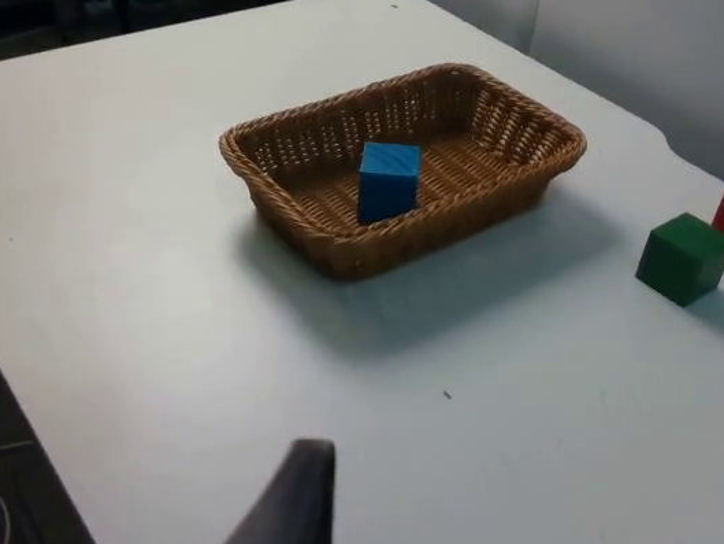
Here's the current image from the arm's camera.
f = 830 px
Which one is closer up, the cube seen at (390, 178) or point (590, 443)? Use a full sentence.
Of the cube seen at (390, 178) and point (590, 443), the shallower in depth is point (590, 443).
